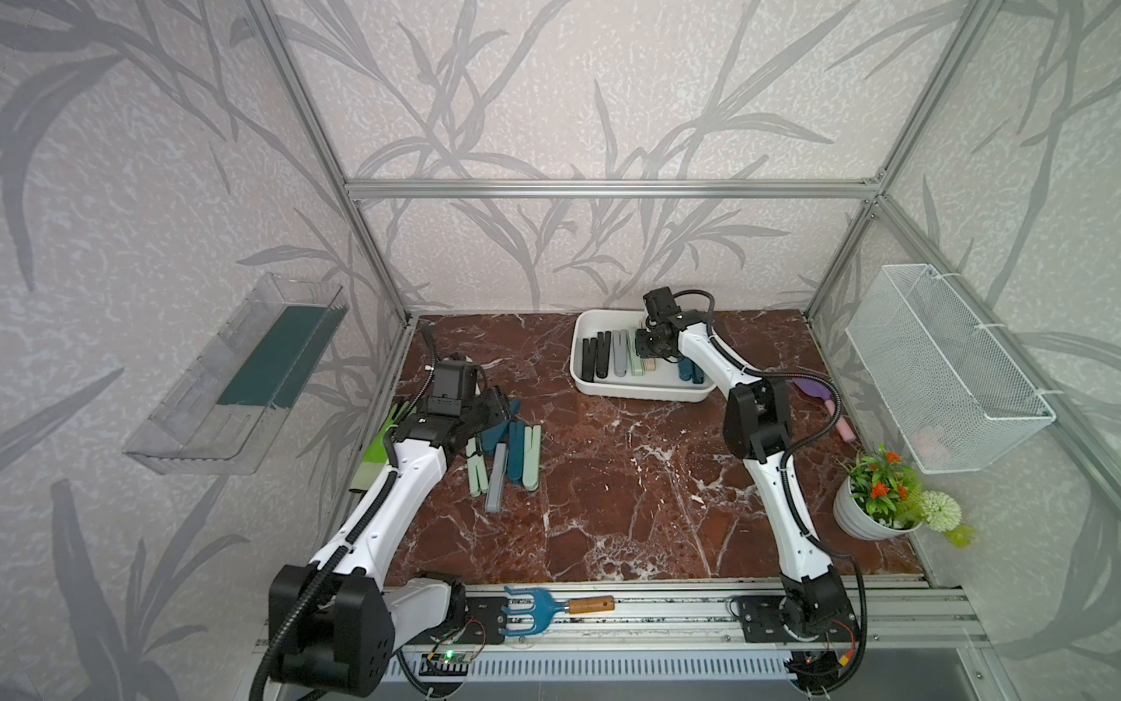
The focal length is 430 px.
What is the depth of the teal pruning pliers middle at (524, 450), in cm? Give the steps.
Edges: (523, 479), (525, 422)
True size ≈ 12.8 cm
Size in the image = √((525 − 523)² + (479 − 422)²) = 57 px
Distance = focal length × true size ÷ size in the image = 430 × 12.8 ÷ 57 = 96.6 cm
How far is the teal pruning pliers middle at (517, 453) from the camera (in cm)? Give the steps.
Edges: (517, 421), (517, 485)
True size ≈ 14.2 cm
Size in the image = 485 − 421 = 64 px
Distance = focal length × true size ÷ size in the image = 430 × 14.2 ÷ 64 = 95.4 cm
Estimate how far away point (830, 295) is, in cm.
117.8
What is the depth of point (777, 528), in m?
0.689
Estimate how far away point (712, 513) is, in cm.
87.5
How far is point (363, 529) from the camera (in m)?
0.447
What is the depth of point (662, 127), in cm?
88.5
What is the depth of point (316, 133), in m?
0.847
